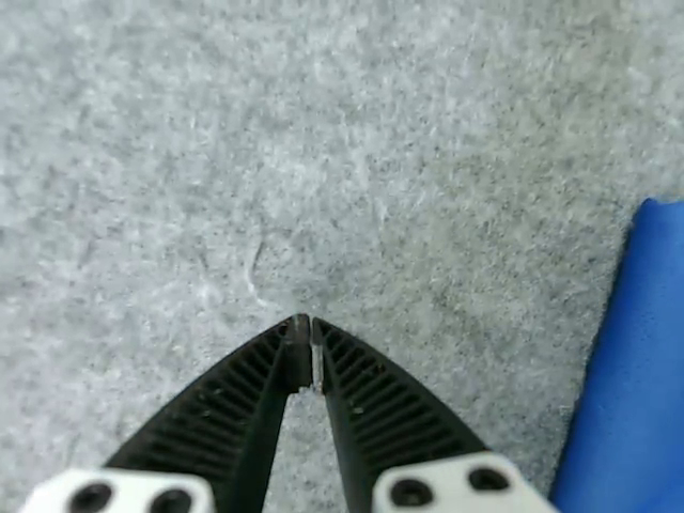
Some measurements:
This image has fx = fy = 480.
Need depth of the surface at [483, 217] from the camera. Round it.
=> 15 cm
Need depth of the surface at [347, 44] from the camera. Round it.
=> 15 cm
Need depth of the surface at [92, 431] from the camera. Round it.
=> 16 cm
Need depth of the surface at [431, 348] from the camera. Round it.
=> 16 cm
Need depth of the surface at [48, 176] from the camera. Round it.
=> 14 cm
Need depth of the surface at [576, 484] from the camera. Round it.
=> 16 cm
